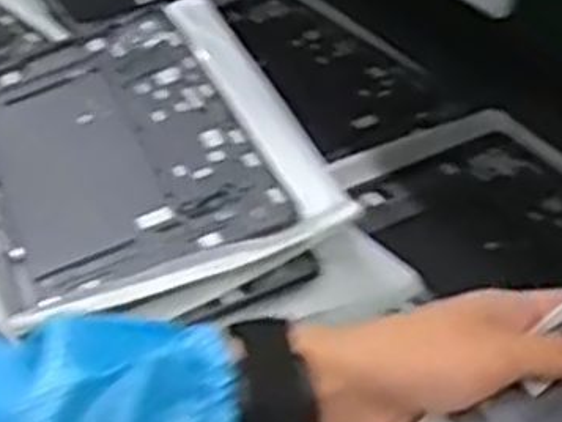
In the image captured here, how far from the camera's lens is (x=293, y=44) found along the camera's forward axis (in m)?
0.936

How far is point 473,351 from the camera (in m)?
0.472

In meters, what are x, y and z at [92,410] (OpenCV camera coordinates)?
(-0.070, 0.074, 0.399)

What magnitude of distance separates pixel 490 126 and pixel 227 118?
0.724 ft

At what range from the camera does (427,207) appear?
2.489 feet

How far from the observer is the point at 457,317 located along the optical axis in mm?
478

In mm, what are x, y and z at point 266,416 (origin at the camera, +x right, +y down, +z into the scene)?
(-7, 84, 453)

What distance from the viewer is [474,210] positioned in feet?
2.483

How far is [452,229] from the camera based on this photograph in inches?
29.53

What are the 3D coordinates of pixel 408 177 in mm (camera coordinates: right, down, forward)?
(85, -24, 771)

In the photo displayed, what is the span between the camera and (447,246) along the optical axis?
742mm

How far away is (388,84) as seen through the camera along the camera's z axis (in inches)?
34.82

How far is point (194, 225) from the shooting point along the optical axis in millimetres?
623
